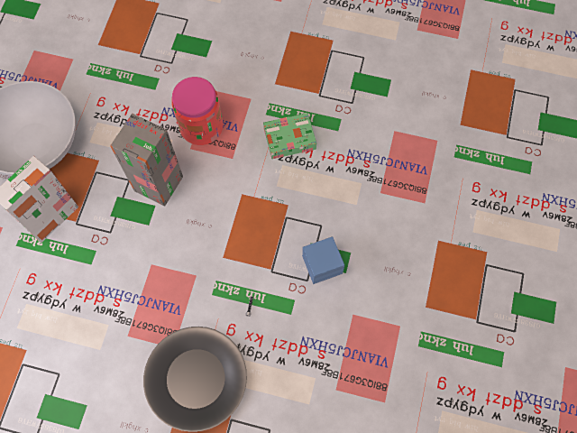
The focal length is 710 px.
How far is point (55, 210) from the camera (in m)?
1.28
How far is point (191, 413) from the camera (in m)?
1.20
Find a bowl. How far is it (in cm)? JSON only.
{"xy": [33, 125], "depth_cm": 140.1}
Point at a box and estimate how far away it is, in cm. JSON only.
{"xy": [36, 198], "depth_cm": 120.8}
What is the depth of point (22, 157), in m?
1.38
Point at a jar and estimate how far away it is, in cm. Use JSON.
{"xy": [197, 110], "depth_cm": 127.7}
